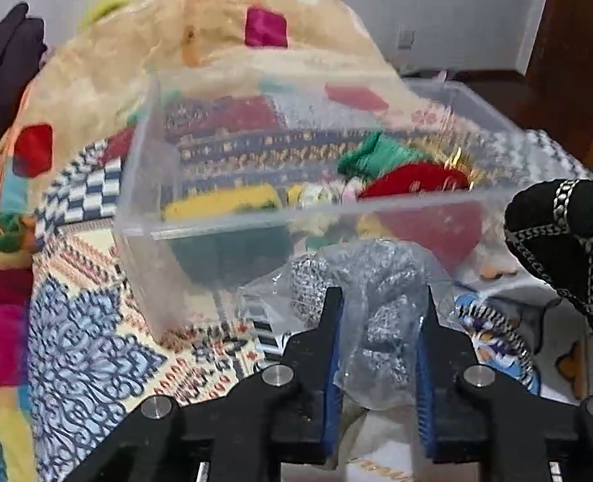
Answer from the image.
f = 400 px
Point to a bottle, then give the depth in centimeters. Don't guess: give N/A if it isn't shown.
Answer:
N/A
